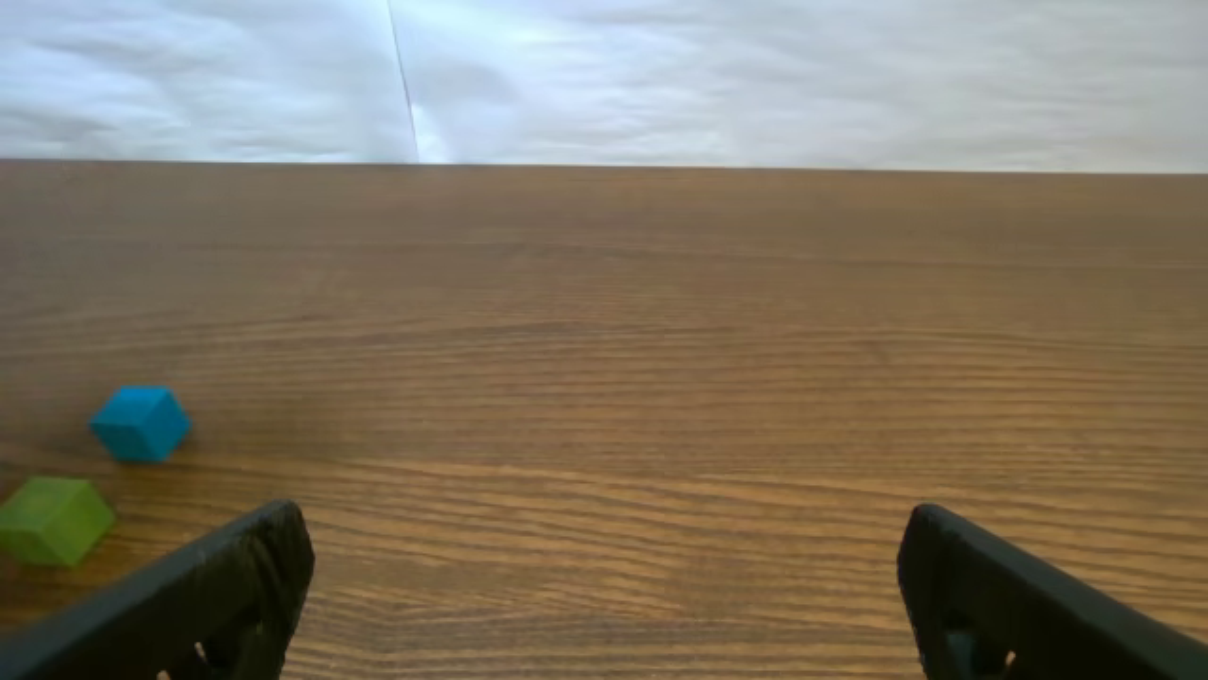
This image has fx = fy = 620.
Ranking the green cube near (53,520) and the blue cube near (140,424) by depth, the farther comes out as the blue cube.
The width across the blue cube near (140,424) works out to 4.1 centimeters.
